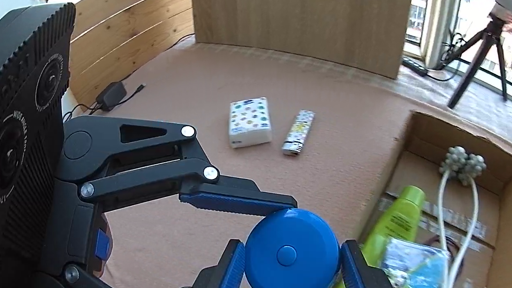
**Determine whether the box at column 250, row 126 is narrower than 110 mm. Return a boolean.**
True

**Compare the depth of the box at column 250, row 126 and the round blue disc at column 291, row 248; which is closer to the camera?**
The round blue disc.

